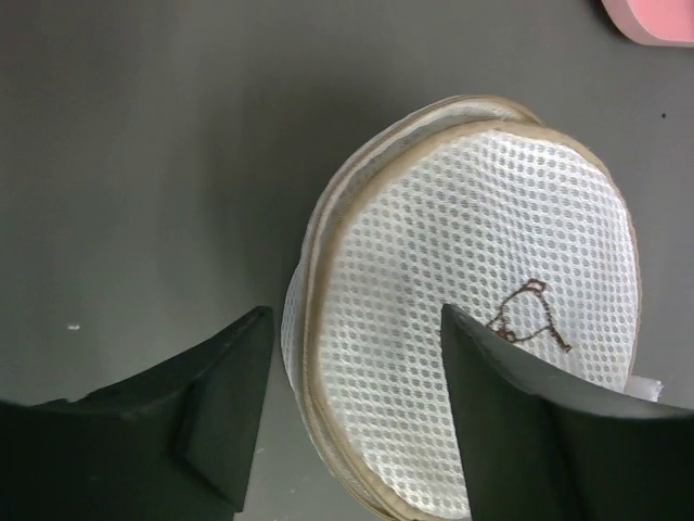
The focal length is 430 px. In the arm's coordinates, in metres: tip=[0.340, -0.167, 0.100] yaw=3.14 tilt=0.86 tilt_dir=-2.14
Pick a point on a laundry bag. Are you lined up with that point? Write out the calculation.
Laundry bag: pixel (471, 206)
Going straight down, the gripper lands at: (347, 311)
Gap right in the picture ≈ 0.049 m
Gap up in the picture ≈ 0.037 m
Picture right, in the arm's axes = (cos(yaw), sin(yaw)) = (cos(3.14), sin(3.14)) = (-1.000, 0.002)
Picture up, in the arm's axes = (-sin(yaw), cos(yaw)) = (-0.002, -1.000)
Move = gap right · picture right + gap up · picture up = 0.049 · (-1.000, 0.002) + 0.037 · (-0.002, -1.000) = (-0.049, -0.037) m
Goal = tip + move = (0.340, -0.167) + (-0.049, -0.037) = (0.291, -0.204) m
Distance to move = √((-0.049)² + (-0.037)²) = 0.061 m
Lined up (within 0.02 m)? 0.061 ≥ 0.02, so no
